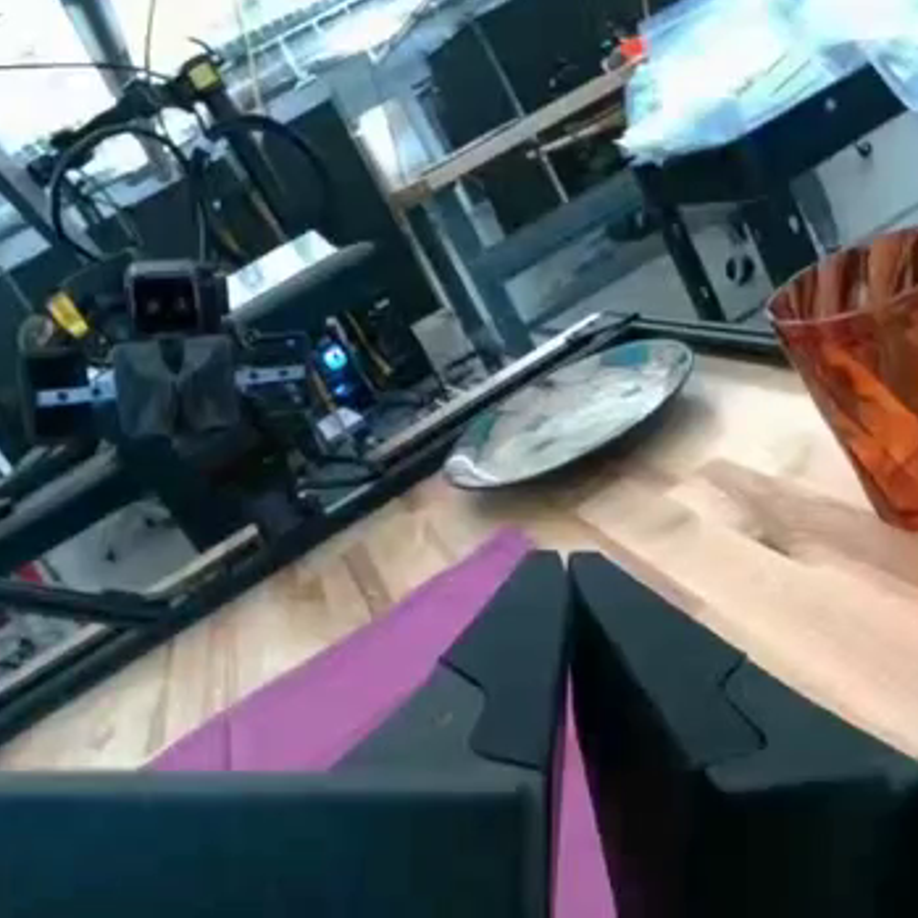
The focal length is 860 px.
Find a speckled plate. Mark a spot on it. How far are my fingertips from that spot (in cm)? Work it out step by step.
Where the fingertips would meet: pixel (569, 593), depth ≈ 10.9 cm
Speckled plate: pixel (590, 401), depth ≈ 70.6 cm
Ahead = object depth - fingertip depth = 70.6 - 10.9 = 59.7 cm
Right of the fingertips ≈ 7.6 cm
Down from the fingertips ≈ -5.7 cm
Distance = √(ahead² + right² + down²) = √(59.7² + 7.6² + (-5.7)²) = 60.5 cm
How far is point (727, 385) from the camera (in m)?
0.64
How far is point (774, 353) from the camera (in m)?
0.64
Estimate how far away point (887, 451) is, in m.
0.38
